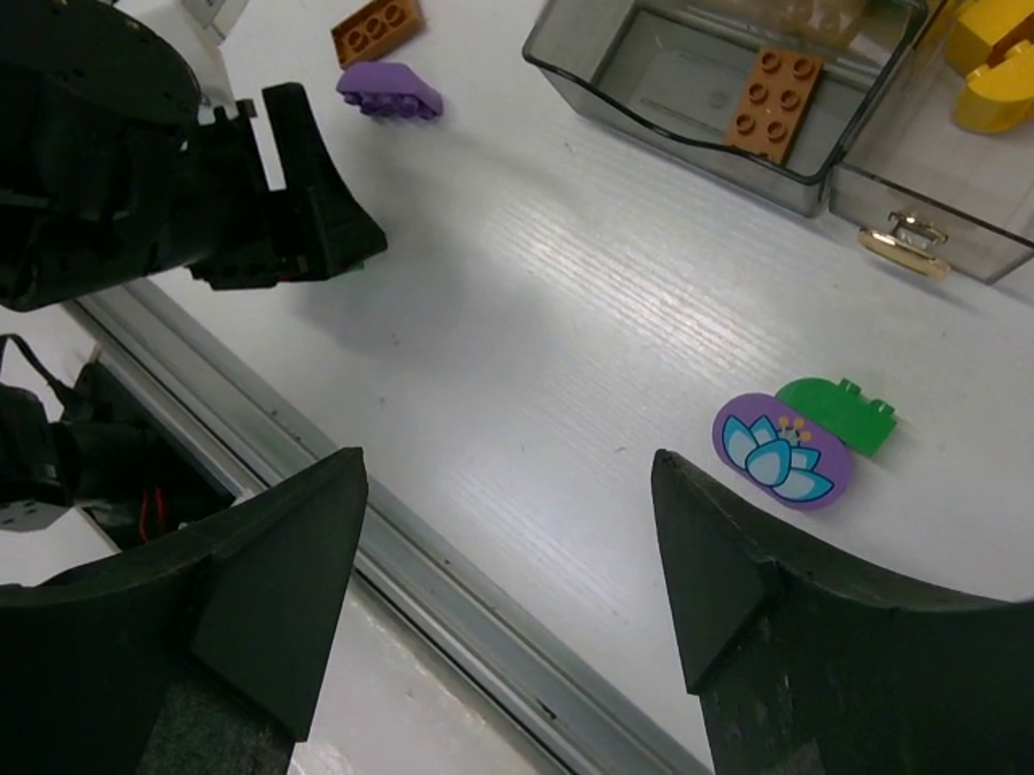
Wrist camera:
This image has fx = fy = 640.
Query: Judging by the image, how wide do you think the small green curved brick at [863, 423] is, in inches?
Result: 0.9
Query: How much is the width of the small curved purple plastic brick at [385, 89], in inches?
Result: 1.3
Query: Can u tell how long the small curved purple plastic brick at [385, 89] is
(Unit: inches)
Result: 2.5
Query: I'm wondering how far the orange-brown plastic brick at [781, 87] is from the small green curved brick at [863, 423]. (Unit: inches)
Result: 6.7
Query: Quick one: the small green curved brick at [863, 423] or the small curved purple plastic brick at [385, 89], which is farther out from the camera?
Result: small curved purple plastic brick
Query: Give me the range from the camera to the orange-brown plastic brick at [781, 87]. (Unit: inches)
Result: 12.2
